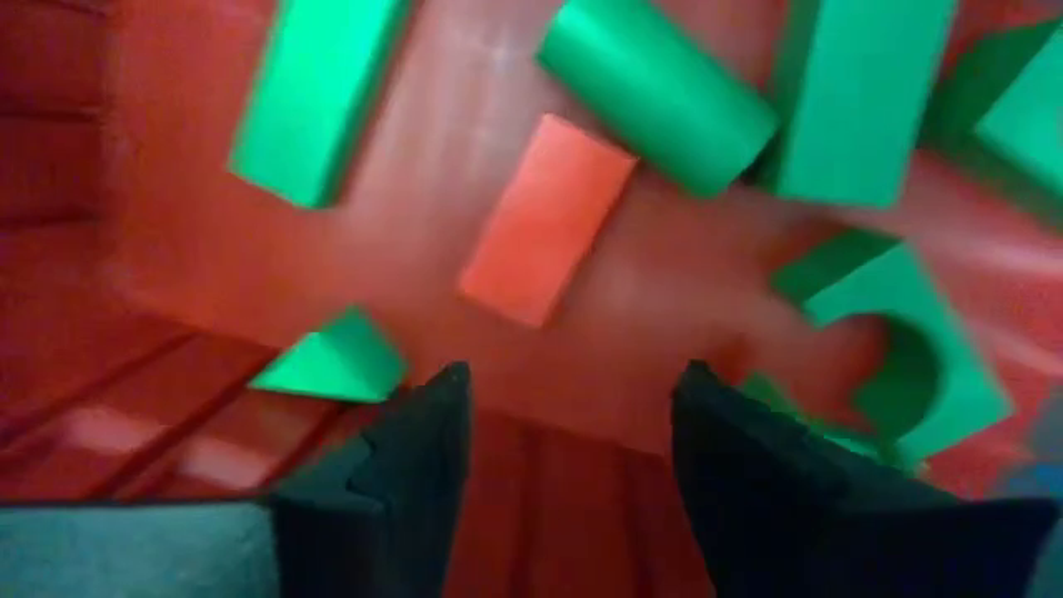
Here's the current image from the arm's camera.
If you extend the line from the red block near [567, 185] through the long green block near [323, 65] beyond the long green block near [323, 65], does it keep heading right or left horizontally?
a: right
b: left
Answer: b
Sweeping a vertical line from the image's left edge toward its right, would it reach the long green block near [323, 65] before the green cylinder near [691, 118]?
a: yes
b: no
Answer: a
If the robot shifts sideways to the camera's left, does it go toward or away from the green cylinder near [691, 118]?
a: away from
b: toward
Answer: a
